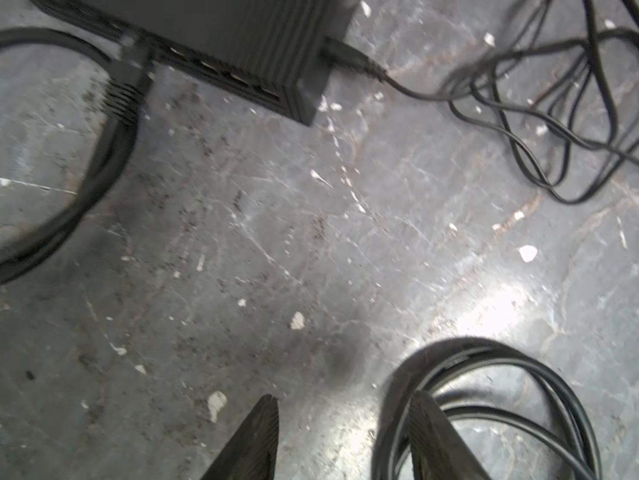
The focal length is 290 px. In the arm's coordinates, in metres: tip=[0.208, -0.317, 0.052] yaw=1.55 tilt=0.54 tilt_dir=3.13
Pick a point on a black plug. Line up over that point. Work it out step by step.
Black plug: pixel (128, 68)
Where the gripper would land: (341, 372)
Error right in the picture: about -0.089 m
Error up in the picture: about 0.123 m
Picture right, in the arm's axes = (cos(yaw), sin(yaw)) = (cos(1.55), sin(1.55)) = (0.021, 1.000)
Picture up, in the arm's axes = (-sin(yaw), cos(yaw)) = (-1.000, 0.021)
Move = error right * picture right + error up * picture up = -0.089 * (0.021, 1.000) + 0.123 * (-1.000, 0.021) = (-0.125, -0.086) m
Goal = tip + move = (0.208, -0.317) + (-0.125, -0.086) = (0.083, -0.403) m
Distance to move = sqrt((-0.125)^2 + (-0.086)^2) = 0.152 m
Lined up before moving (within 0.02 m)? 0.152 >= 0.02, so no
